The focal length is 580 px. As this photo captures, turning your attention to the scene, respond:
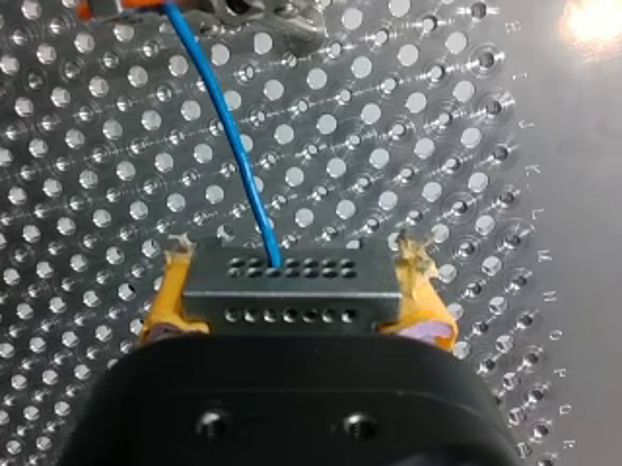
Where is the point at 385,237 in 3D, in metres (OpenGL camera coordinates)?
(0.036, -0.002, -0.278)

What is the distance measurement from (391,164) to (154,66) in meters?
0.12

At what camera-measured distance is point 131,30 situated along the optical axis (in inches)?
10.40

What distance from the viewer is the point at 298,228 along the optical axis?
0.924 feet

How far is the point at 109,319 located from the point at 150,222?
0.06m

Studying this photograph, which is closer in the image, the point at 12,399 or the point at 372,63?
the point at 372,63

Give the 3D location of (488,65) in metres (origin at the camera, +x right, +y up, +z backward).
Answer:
(0.076, 0.071, -0.252)

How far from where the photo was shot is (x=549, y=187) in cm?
26.4

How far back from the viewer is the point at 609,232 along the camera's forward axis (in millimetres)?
266

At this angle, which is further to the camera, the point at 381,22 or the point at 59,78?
the point at 59,78

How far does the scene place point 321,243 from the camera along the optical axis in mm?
283

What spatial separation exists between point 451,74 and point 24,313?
0.824 ft

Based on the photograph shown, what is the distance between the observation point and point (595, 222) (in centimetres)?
26.6

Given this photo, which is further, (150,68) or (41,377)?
(41,377)

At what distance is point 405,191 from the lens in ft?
0.89

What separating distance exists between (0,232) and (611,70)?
0.30 m

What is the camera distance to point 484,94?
0.26 m
